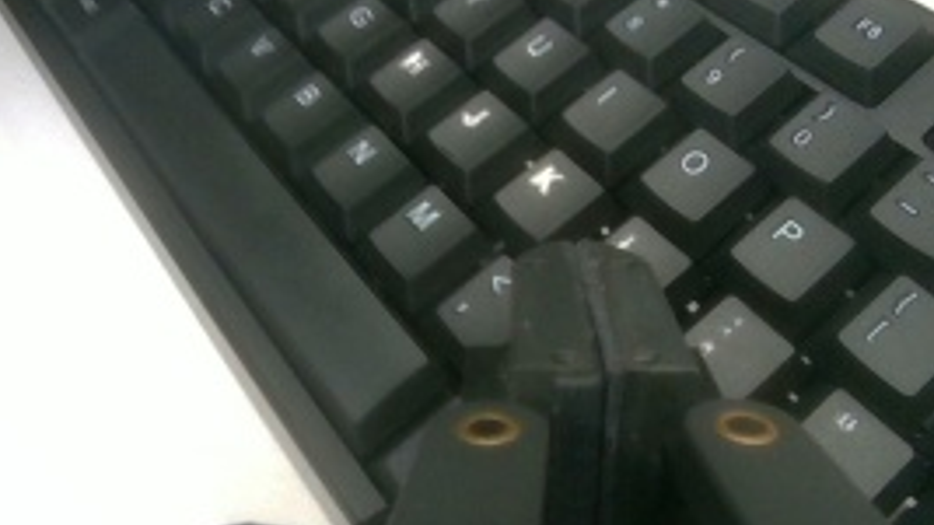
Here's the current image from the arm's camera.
Ranking the space bar and the black keyboard by depth, the farther comes out as the black keyboard.
